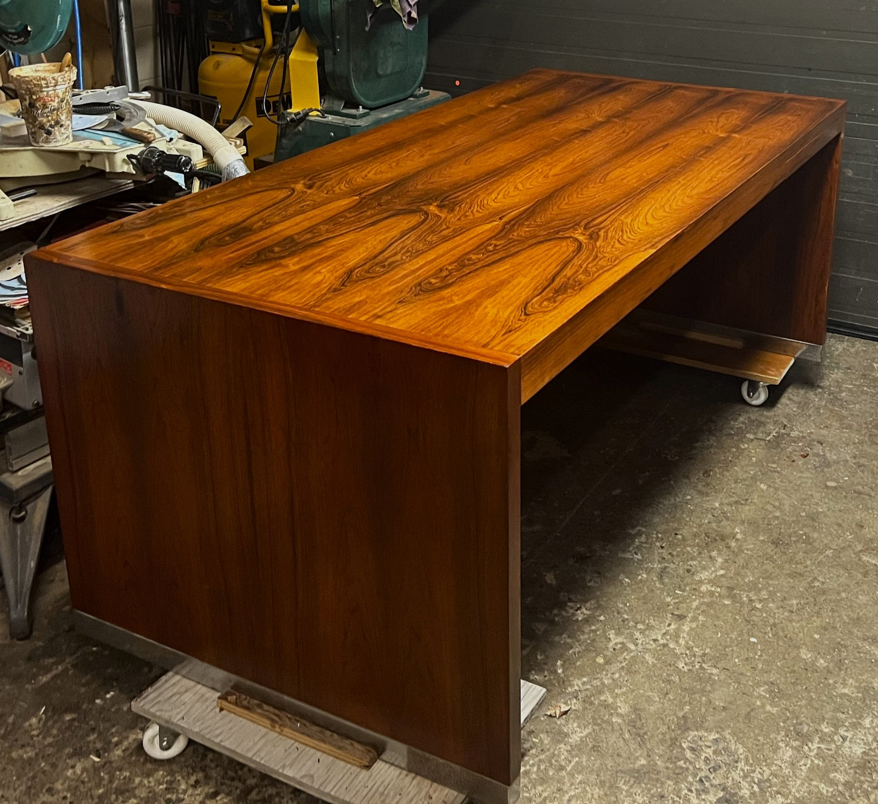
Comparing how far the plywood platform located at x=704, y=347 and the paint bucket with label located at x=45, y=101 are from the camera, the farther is the plywood platform.
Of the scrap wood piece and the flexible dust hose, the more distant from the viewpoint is the flexible dust hose.
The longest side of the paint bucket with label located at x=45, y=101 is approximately 0.15 m.
